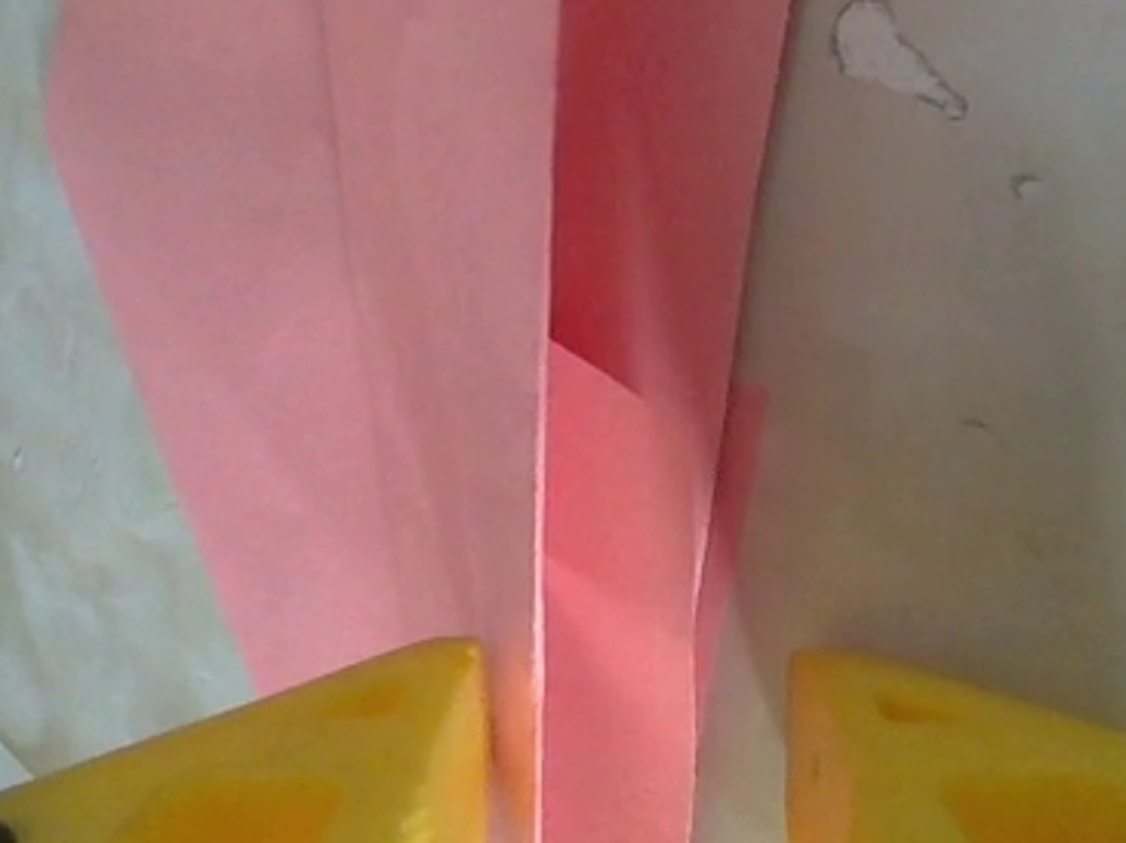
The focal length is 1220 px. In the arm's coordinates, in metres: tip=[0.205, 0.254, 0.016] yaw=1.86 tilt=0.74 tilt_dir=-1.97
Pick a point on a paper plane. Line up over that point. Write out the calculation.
Paper plane: pixel (419, 106)
Where the gripper would land: (692, 674)
Gap right in the image ≈ -0.028 m
Gap up in the image ≈ 0.048 m
Image right, in the arm's axes = (cos(yaw), sin(yaw)) = (cos(1.86), sin(1.86)) = (-0.285, 0.958)
Image up, in the arm's axes = (-sin(yaw), cos(yaw)) = (-0.958, -0.285)
Move = gap right × image right + gap up × image up = -0.028 × (-0.285, 0.958) + 0.048 × (-0.958, -0.285) = (-0.038, -0.041) m
Target = tip + move = (0.205, 0.254) + (-0.038, -0.041) = (0.167, 0.213) m
Length of the move = √((-0.038)² + (-0.041)²) = 0.056 m
Lined up already (within 0.02 m)? 0.056 ≥ 0.02, so no
